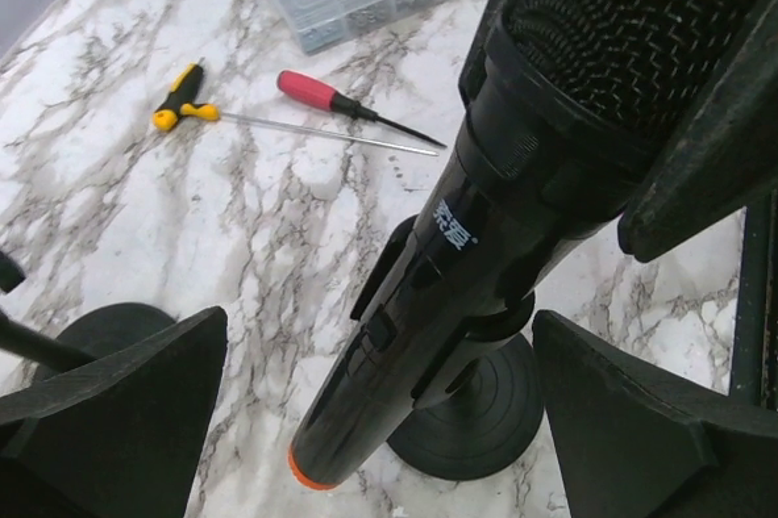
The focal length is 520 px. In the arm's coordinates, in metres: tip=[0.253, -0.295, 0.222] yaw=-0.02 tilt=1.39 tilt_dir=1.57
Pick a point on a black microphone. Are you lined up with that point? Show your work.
Black microphone: pixel (600, 57)
Spot straight below the gripper: (379, 325)
Offset right in the image ~ 0.048 m
Offset up in the image ~ 0.013 m
Image right, in the arm's axes = (cos(yaw), sin(yaw)) = (cos(-0.02), sin(-0.02)) = (1.000, -0.020)
Image up, in the arm's axes = (-sin(yaw), cos(yaw)) = (0.020, 1.000)
Move = offset right * image right + offset up * image up = 0.048 * (1.000, -0.020) + 0.013 * (0.020, 1.000) = (0.048, 0.012) m
Goal = tip + move = (0.253, -0.295) + (0.048, 0.012) = (0.301, -0.283) m
Length of the move = sqrt(0.048**2 + 0.012**2) = 0.049 m
Lined up (within 0.02 m)? 0.049 >= 0.02, so no
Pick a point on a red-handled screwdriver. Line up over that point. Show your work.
Red-handled screwdriver: pixel (316, 94)
Spot straight below the gripper: (379, 325)
Offset right in the image ~ -0.084 m
Offset up in the image ~ 0.288 m
Image right, in the arm's axes = (cos(yaw), sin(yaw)) = (cos(-0.02), sin(-0.02)) = (1.000, -0.020)
Image up, in the arm's axes = (-sin(yaw), cos(yaw)) = (0.020, 1.000)
Move = offset right * image right + offset up * image up = -0.084 * (1.000, -0.020) + 0.288 * (0.020, 1.000) = (-0.078, 0.290) m
Goal = tip + move = (0.253, -0.295) + (-0.078, 0.290) = (0.175, -0.005) m
Length of the move = sqrt((-0.078)**2 + 0.290**2) = 0.300 m
Already lined up (within 0.02 m)? 0.300 >= 0.02, so no
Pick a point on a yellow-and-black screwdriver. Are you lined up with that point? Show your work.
Yellow-and-black screwdriver: pixel (179, 105)
Spot straight below the gripper: (379, 325)
Offset right in the image ~ -0.210 m
Offset up in the image ~ 0.290 m
Image right, in the arm's axes = (cos(yaw), sin(yaw)) = (cos(-0.02), sin(-0.02)) = (1.000, -0.020)
Image up, in the arm's axes = (-sin(yaw), cos(yaw)) = (0.020, 1.000)
Move = offset right * image right + offset up * image up = -0.210 * (1.000, -0.020) + 0.290 * (0.020, 1.000) = (-0.204, 0.294) m
Goal = tip + move = (0.253, -0.295) + (-0.204, 0.294) = (0.049, -0.001) m
Length of the move = sqrt((-0.204)**2 + 0.294**2) = 0.358 m
Lined up (within 0.02 m)? 0.358 >= 0.02, so no
